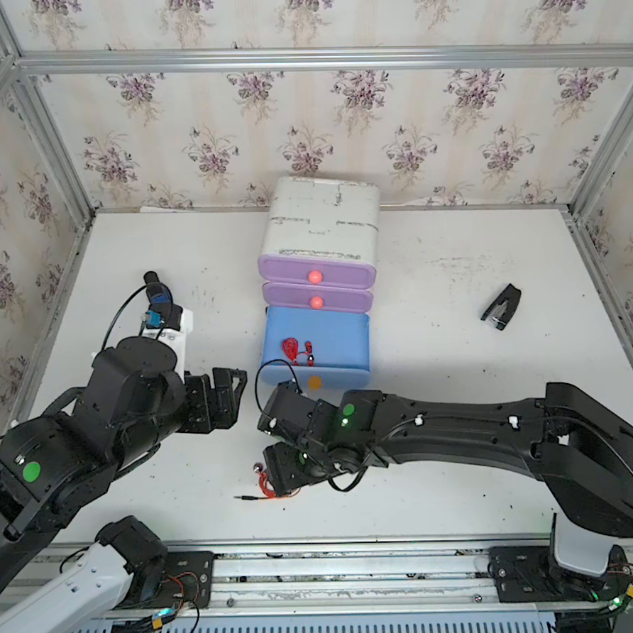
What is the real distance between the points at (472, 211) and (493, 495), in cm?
65.2
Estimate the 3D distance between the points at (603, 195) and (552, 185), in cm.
11.2
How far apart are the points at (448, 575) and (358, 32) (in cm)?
91.6
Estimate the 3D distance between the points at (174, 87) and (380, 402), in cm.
76.4
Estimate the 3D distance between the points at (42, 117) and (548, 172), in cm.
110.1
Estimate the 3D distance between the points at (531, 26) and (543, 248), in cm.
48.2
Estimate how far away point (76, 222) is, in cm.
124.5
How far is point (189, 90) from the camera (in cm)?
103.7
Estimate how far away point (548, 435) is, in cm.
47.5
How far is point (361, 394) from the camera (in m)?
0.605
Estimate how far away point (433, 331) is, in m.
1.025
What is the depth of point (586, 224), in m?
1.271
